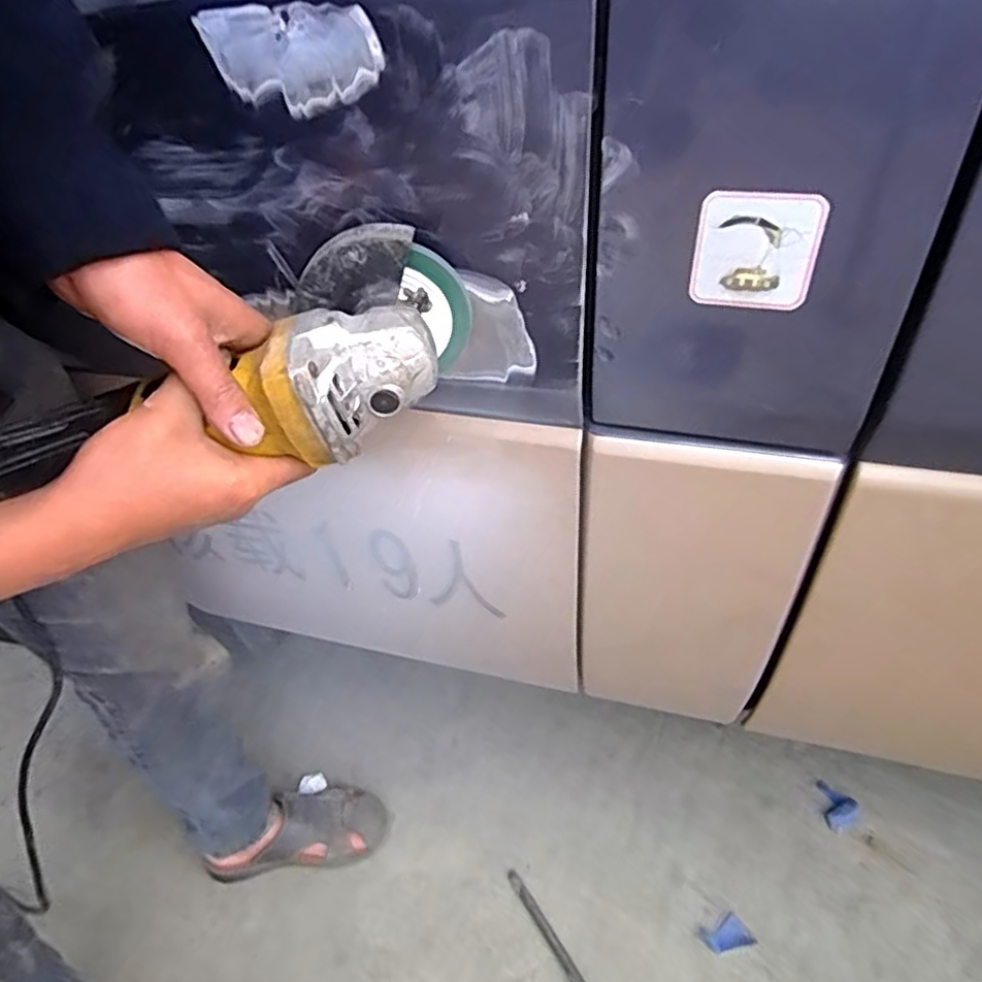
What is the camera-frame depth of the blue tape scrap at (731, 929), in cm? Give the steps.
Edge pixels: (707, 947), (746, 925)
Actual span parallel to the image plane ≈ 5.5 cm
Span in the image = √((746 − 707)² + (947 − 925)²) = 45 px
Focal length ≈ 660 px
Distance = focal length × actual span / span in the image = 660 × 5.5 / 45 = 80.7 cm
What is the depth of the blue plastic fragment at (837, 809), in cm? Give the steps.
Edge pixels: (815, 785), (859, 811)
Actual span parallel to the image plane ≈ 7.2 cm
Span in the image = √((859 − 815)² + (811 − 785)²) = 51 px
Distance = focal length × actual span / span in the image = 660 × 7.2 / 51 = 93.2 cm
